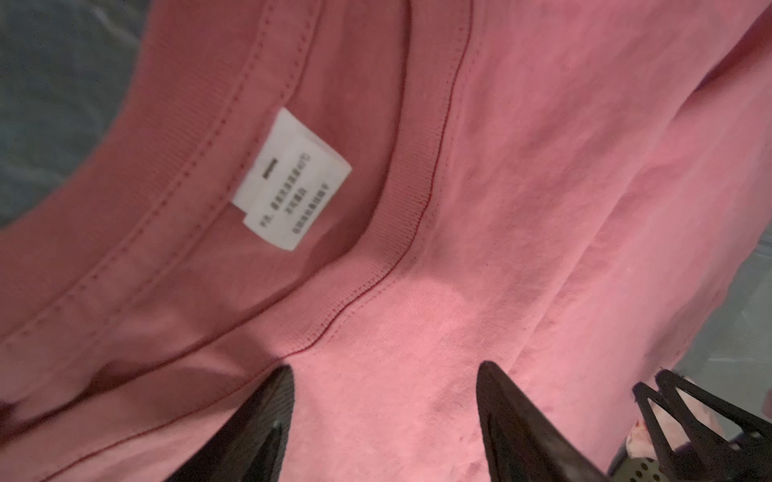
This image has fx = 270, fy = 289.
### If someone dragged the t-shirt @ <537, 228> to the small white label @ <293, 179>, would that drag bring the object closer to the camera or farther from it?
Closer.

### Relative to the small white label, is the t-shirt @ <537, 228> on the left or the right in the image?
Right.

